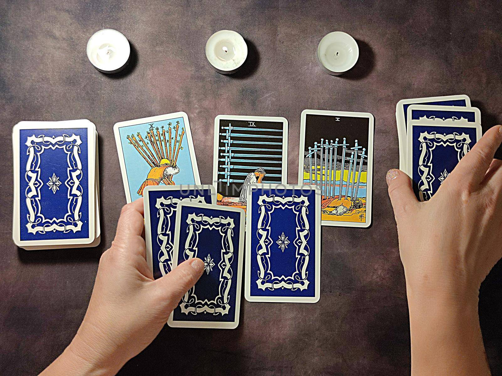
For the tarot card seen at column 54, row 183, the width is 7 centimeters.
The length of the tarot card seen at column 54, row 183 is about 11 centimeters.
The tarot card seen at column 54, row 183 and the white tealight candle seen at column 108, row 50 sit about 13 centimeters from each other.
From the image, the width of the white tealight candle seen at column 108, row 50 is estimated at 4 centimeters.
